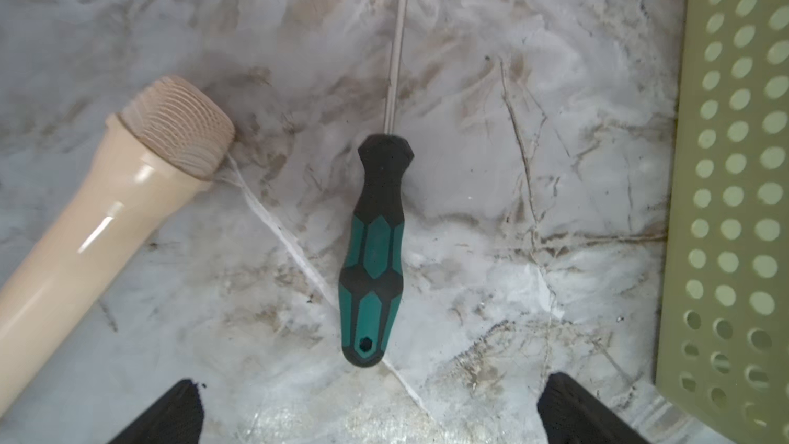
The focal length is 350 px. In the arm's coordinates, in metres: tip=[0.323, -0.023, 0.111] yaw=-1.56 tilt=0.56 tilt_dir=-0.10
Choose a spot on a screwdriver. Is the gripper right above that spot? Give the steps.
Screwdriver: at (373, 249)
Where the gripper would land: (363, 316)
Error right in the image ~ 0.004 m
Error up in the image ~ 0.029 m
Image right, in the arm's axes = (cos(yaw), sin(yaw)) = (cos(-1.56), sin(-1.56)) = (0.011, -1.000)
Image up, in the arm's axes = (-sin(yaw), cos(yaw)) = (1.000, 0.011)
Move = error right * image right + error up * image up = 0.004 * (0.011, -1.000) + 0.029 * (1.000, 0.011) = (0.029, -0.004) m
New position = tip + move = (0.323, -0.023) + (0.029, -0.004) = (0.352, -0.027) m
Length of the move = sqrt(0.029**2 + (-0.004)**2) = 0.029 m
Lined up (within 0.02 m)? 0.029 >= 0.02, so no
